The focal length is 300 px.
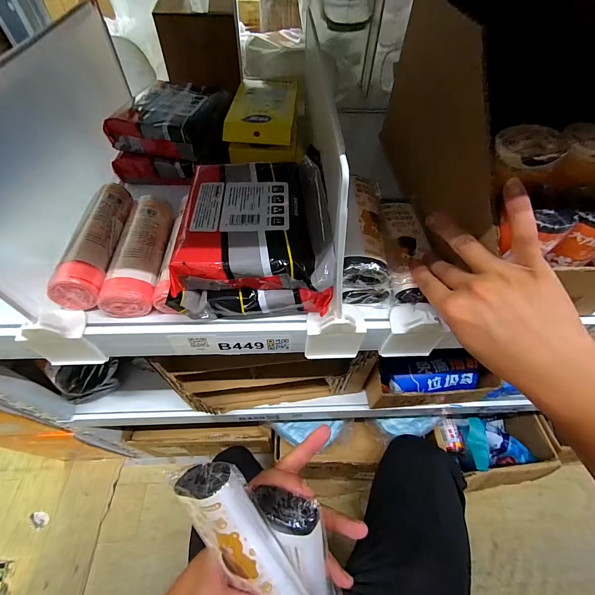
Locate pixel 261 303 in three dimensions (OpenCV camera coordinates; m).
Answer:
(-0.034, 0.006, 0.284)

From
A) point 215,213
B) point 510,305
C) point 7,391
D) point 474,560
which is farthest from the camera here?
point 474,560

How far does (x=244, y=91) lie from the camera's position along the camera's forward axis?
45.7 centimetres

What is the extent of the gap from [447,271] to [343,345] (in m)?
0.127

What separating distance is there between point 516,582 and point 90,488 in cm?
114.8

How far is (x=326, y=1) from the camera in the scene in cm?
56.1

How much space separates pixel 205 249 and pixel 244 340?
105mm

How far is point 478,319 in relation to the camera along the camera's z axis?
0.229m

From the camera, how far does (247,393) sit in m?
0.526

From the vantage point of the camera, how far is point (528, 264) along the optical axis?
0.224 meters

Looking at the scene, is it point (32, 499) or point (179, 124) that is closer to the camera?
point (179, 124)

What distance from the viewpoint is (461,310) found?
0.781ft

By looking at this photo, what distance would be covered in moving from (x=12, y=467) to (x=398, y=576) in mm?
1034

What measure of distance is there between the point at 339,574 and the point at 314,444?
0.330 feet

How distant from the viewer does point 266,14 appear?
1.241m

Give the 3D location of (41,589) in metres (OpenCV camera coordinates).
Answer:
(-0.606, 0.691, 0.709)

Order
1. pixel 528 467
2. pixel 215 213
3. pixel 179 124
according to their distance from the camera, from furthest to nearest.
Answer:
pixel 528 467 > pixel 179 124 > pixel 215 213

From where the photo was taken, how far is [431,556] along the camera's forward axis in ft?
1.571

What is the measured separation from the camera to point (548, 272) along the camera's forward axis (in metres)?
0.224

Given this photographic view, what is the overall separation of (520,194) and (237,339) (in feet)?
0.890

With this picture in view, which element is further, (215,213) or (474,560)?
(474,560)

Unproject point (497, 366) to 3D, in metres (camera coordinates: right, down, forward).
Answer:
(0.156, 0.053, 0.233)

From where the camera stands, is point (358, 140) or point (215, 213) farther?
point (358, 140)
